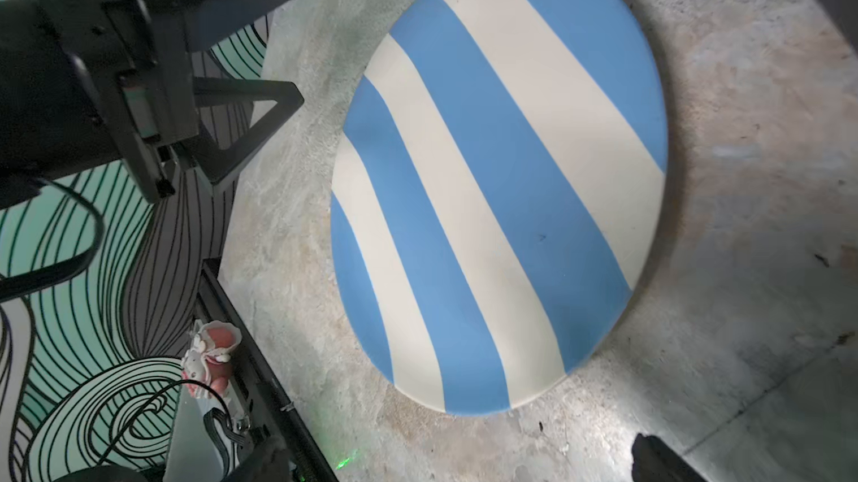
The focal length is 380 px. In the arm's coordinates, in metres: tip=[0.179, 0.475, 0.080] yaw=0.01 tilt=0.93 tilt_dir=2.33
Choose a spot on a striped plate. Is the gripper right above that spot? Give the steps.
Striped plate: at (501, 161)
Where the gripper would land: (579, 403)
Gap right in the picture ≈ -0.027 m
Gap up in the picture ≈ 0.095 m
Picture right, in the arm's axes = (cos(yaw), sin(yaw)) = (cos(0.01), sin(0.01)) = (1.000, 0.010)
Picture up, in the arm's axes = (-sin(yaw), cos(yaw)) = (-0.010, 1.000)
Move = gap right × picture right + gap up × picture up = -0.027 × (1.000, 0.010) + 0.095 × (-0.010, 1.000) = (-0.028, 0.095) m
Target = tip + move = (0.179, 0.475) + (-0.028, 0.095) = (0.151, 0.570) m
Length of the move = √((-0.028)² + 0.095²) = 0.099 m
Lined up (within 0.02 m)? 0.099 ≥ 0.02, so no
